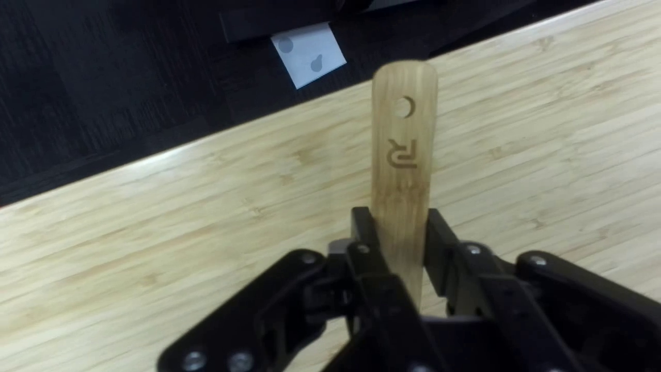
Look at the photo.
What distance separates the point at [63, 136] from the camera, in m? 0.899 m
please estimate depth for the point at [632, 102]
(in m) 0.220 m
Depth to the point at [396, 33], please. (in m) 1.014 m
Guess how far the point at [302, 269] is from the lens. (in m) 0.113 m
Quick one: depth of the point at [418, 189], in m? 0.148 m
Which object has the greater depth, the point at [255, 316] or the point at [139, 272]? the point at [139, 272]
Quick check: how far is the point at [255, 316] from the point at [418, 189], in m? 0.083 m
